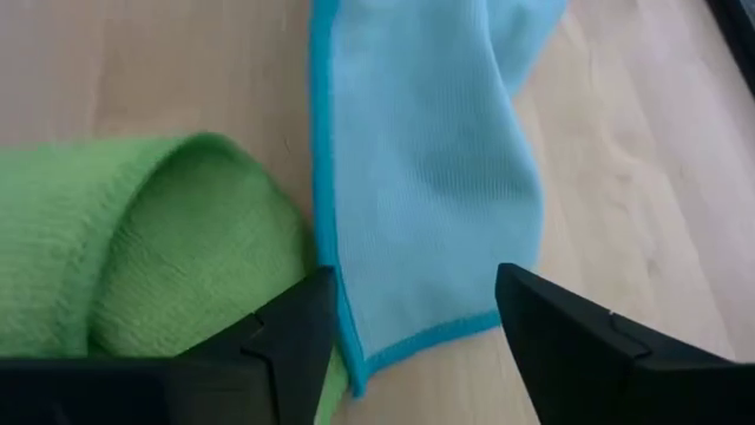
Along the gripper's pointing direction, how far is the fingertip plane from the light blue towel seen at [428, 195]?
4.1 centimeters
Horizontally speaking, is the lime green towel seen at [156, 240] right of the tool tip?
No
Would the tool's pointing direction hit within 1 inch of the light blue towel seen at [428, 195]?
Yes
